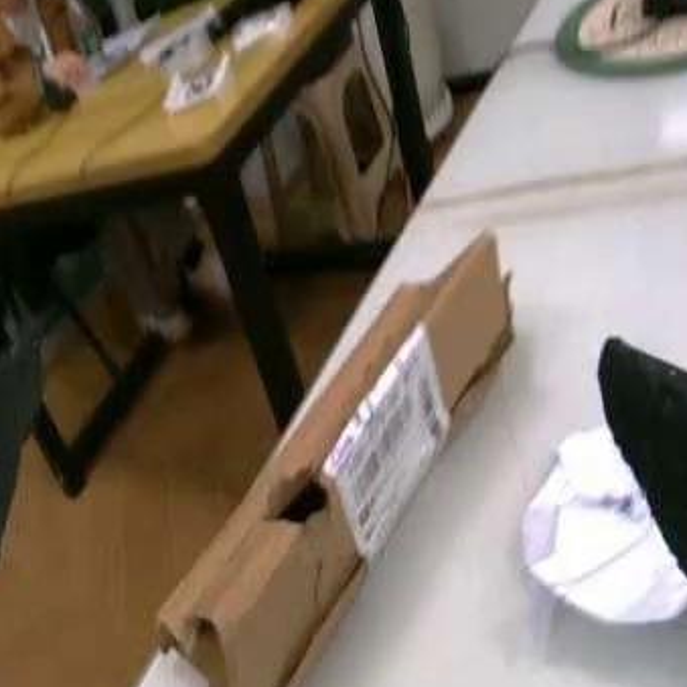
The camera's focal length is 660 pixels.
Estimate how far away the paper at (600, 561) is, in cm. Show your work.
Real size: about 6.9 cm
Endpoints: (551, 471), (636, 625)
Size in the image = sqrt((636 - 551)^2 + (625 - 471)^2) = 176 px
Depth = focal length * real size / size in the image = 660 * 6.9 / 176 = 25.9 cm
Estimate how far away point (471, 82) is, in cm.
255.4
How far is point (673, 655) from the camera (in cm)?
24.3
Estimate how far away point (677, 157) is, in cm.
43.9
